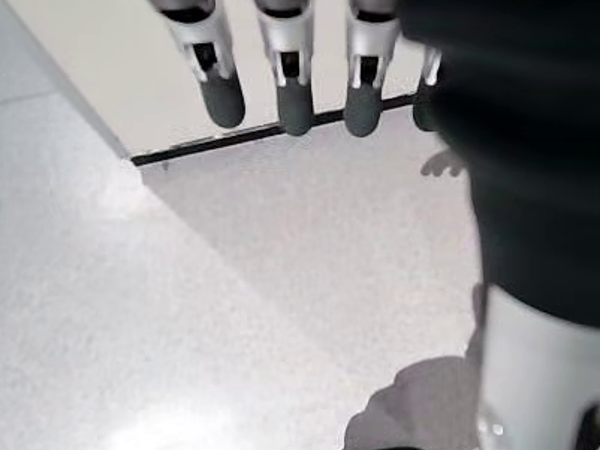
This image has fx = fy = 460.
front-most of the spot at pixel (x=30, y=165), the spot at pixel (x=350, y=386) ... the spot at pixel (x=350, y=386)
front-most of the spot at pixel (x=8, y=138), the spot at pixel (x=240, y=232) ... the spot at pixel (x=240, y=232)
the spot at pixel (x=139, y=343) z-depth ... 52 centimetres
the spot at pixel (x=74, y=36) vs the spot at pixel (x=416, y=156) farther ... the spot at pixel (x=416, y=156)
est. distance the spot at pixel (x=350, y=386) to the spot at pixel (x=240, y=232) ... 23 centimetres
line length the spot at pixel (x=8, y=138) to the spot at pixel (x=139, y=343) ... 34 centimetres
